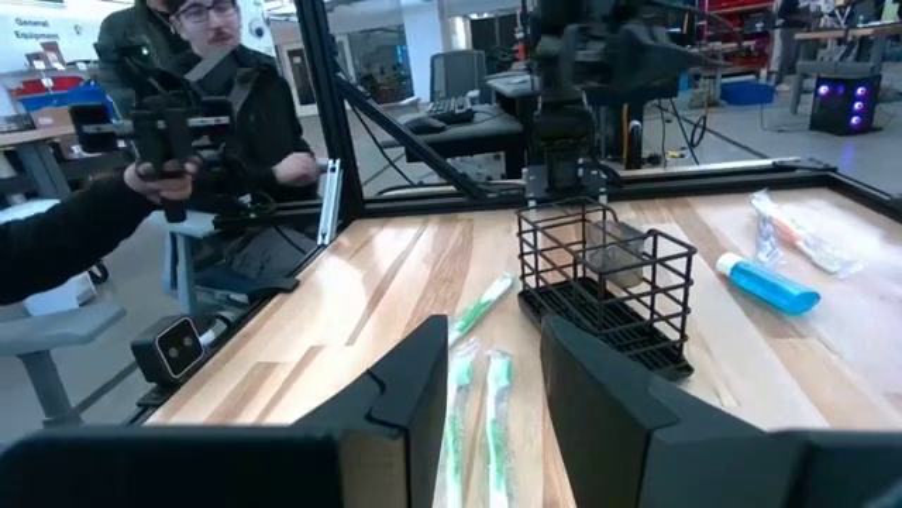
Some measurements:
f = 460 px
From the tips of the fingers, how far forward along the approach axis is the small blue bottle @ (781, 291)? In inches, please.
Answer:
Roughly 10.3 inches ahead of the tips.
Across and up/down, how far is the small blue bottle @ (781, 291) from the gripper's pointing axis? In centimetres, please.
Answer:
Go 27.5 centimetres right and 11.0 centimetres down.
